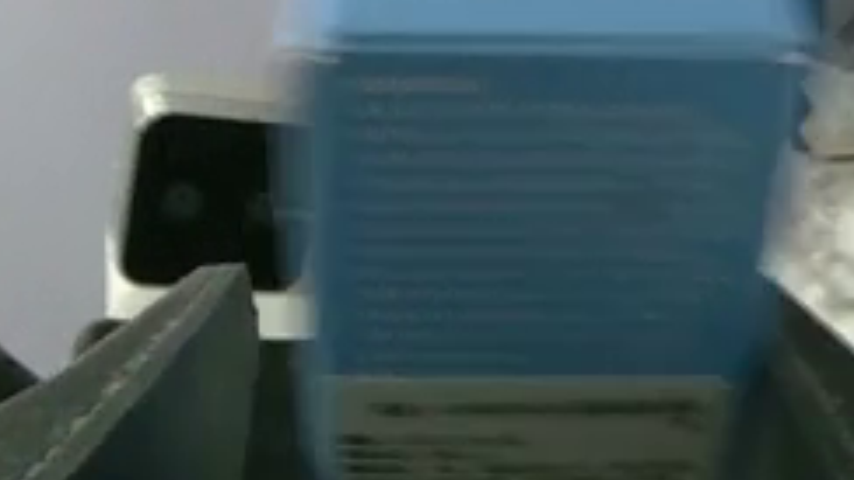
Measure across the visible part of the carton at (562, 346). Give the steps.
Physical size ≈ 3.8 cm
Edges: (306, 337), (754, 353)
Apparent size = √((754 − 306)² + (353 − 337)²) = 448 px
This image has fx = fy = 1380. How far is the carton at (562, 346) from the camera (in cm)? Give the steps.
Distance from the camera = focal length × physical size ÷ apparent size = 1380 × 3.8 ÷ 448 = 11.7 cm
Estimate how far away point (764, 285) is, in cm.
11.5
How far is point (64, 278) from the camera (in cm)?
81.3
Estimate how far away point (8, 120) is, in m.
0.803
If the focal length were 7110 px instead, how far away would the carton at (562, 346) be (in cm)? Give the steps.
Distance from the camera = focal length × physical size ÷ apparent size = 7110 × 3.8 ÷ 448 = 60.3 cm
